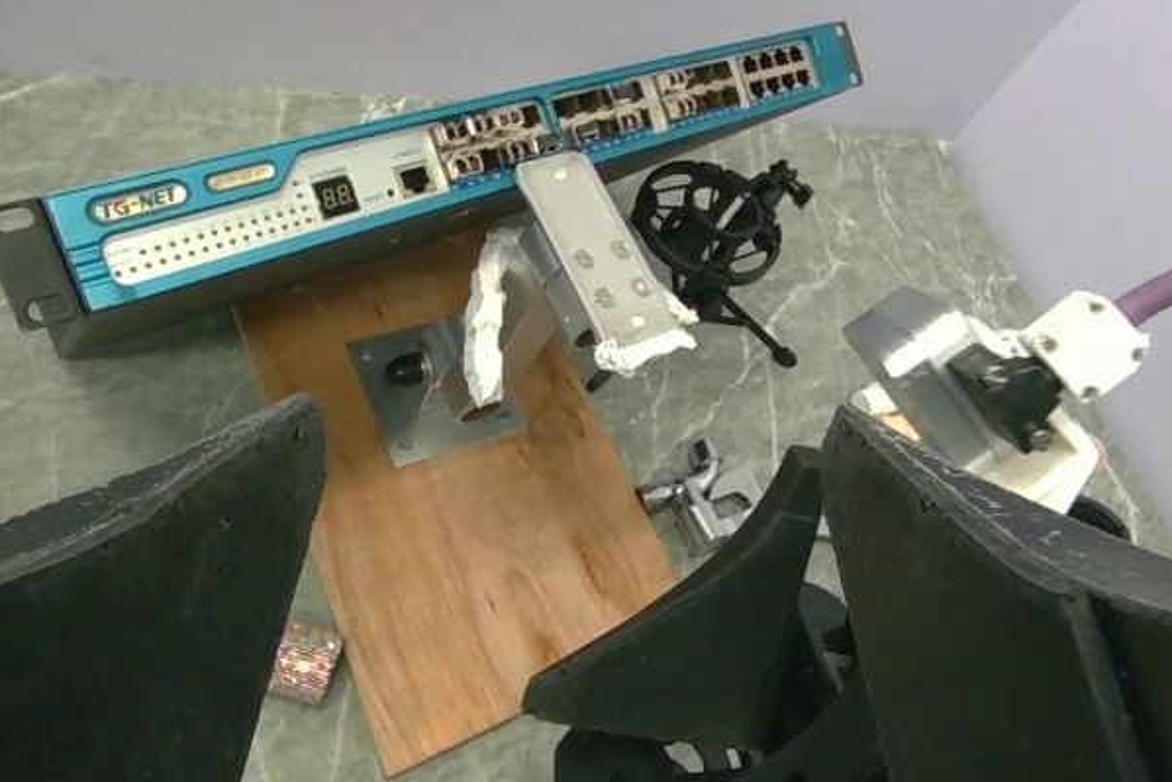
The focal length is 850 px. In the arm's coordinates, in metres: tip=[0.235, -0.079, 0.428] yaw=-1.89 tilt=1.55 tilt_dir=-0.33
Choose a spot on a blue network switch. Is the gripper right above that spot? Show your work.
Blue network switch: at (122, 253)
Going straight down, the gripper lands at: (331, 779)
Offset right in the image ≈ -0.123 m
Offset up in the image ≈ 0.120 m
Image right, in the arm's axes = (cos(yaw), sin(yaw)) = (cos(-1.89), sin(-1.89)) = (-0.314, -0.949)
Image up, in the arm's axes = (-sin(yaw), cos(yaw)) = (0.949, -0.314)
Move = offset right * image right + offset up * image up = -0.123 * (-0.314, -0.949) + 0.120 * (0.949, -0.314) = (0.153, 0.079) m
Goal = tip + move = (0.235, -0.079) + (0.153, 0.079) = (0.388, 0.000) m
Distance to move = sqrt(0.153^2 + 0.079^2) = 0.172 m
Lined up (within 0.02 m)? 0.172 >= 0.02, so no
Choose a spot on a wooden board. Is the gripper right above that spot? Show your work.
Wooden board: at (485, 547)
Going straight down, the gripper lands at: (331, 779)
Offset right in the image ≈ 0.070 m
Offset up in the image ≈ 0.140 m
Image right, in the arm's axes = (cos(yaw), sin(yaw)) = (cos(-1.89), sin(-1.89)) = (-0.314, -0.949)
Image up, in the arm's axes = (-sin(yaw), cos(yaw)) = (0.949, -0.314)
Move = offset right * image right + offset up * image up = 0.070 * (-0.314, -0.949) + 0.140 * (0.949, -0.314) = (0.111, -0.110) m
Goal = tip + move = (0.235, -0.079) + (0.111, -0.110) = (0.346, -0.189) m
Distance to move = sqrt(0.111^2 + (-0.110)^2) = 0.156 m
Lined up (within 0.02 m)? 0.156 >= 0.02, so no
